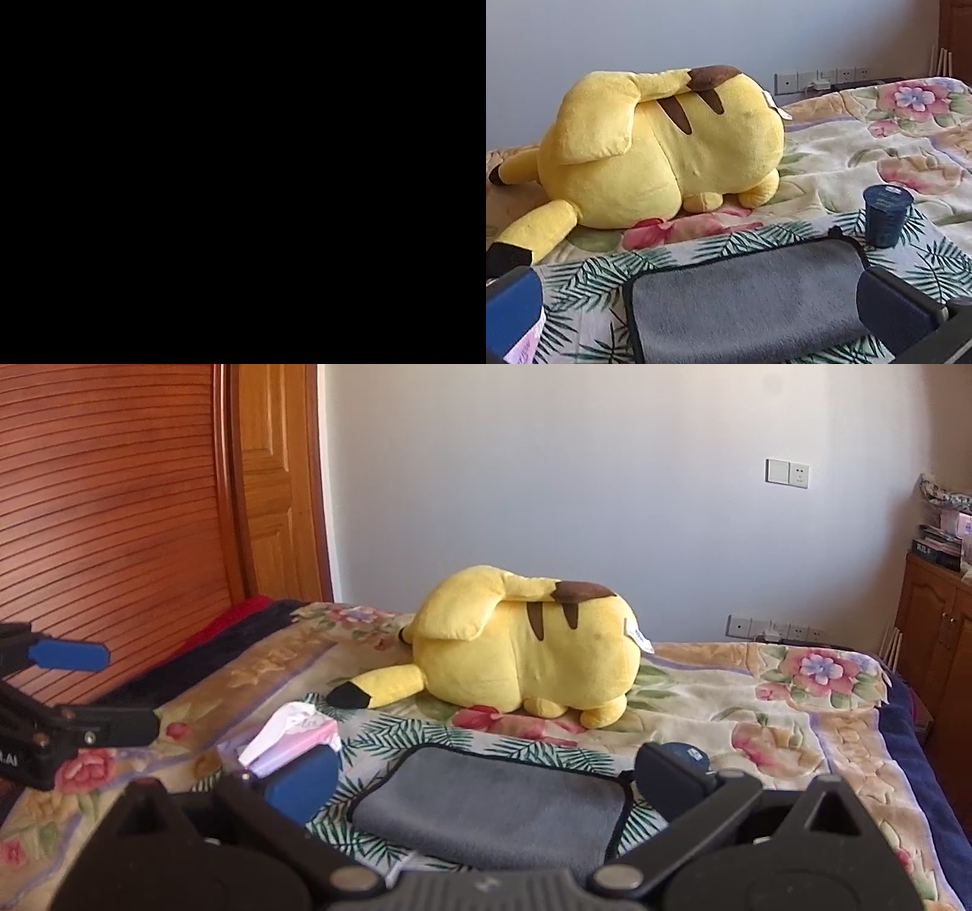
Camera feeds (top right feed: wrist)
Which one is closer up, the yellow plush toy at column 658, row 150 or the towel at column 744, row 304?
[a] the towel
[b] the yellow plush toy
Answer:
[a]
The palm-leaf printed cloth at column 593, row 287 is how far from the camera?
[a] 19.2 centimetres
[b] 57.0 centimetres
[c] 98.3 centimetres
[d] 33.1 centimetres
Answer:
[b]
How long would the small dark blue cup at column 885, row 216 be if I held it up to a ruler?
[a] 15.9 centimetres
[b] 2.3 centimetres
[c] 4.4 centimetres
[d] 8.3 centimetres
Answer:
[d]
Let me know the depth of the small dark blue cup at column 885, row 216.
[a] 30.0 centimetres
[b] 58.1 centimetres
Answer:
[b]
